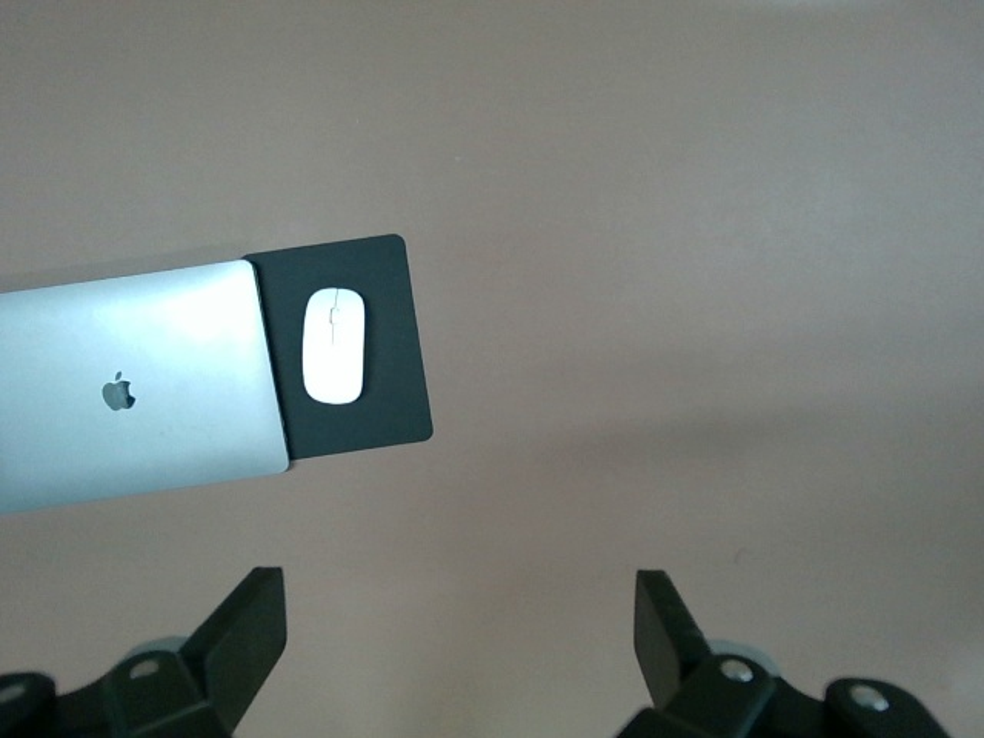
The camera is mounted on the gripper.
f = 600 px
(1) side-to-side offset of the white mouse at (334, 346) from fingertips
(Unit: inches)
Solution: 5.8 left
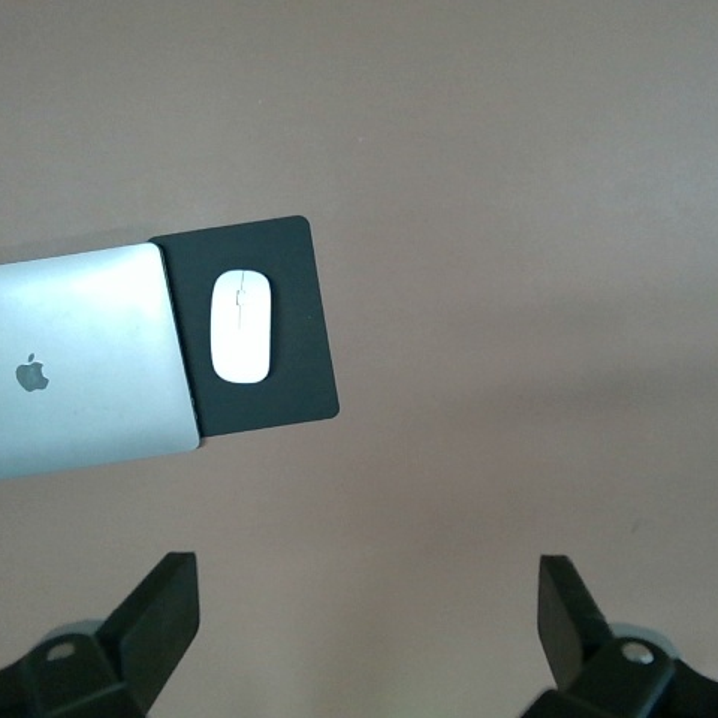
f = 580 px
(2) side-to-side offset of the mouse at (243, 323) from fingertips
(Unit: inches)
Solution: 5.8 left
